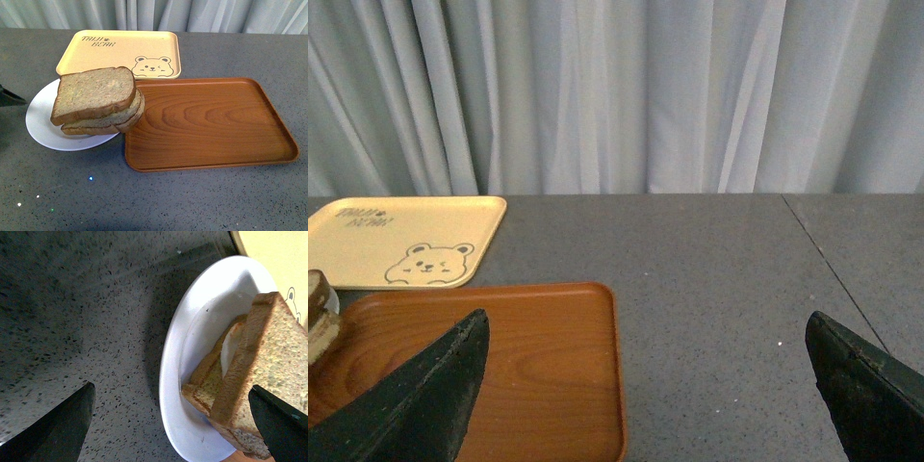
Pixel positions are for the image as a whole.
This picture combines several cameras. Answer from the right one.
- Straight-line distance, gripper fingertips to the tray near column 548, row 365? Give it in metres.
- About 0.30 m.
